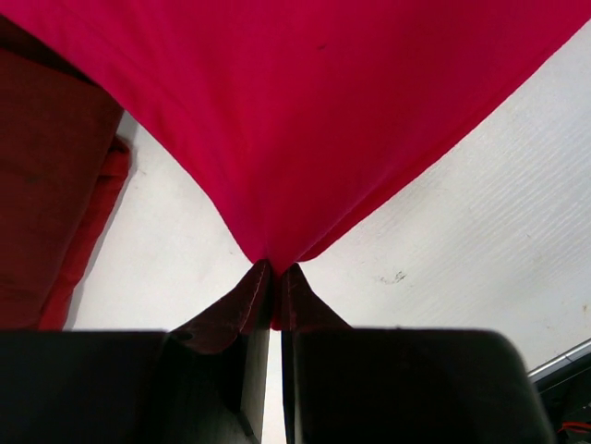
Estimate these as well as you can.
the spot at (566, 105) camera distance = 18.6 cm
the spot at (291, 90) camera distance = 18.1 cm
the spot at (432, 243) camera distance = 23.6 cm
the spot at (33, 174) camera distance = 19.6 cm
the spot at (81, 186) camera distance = 20.7 cm
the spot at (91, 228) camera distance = 24.6 cm
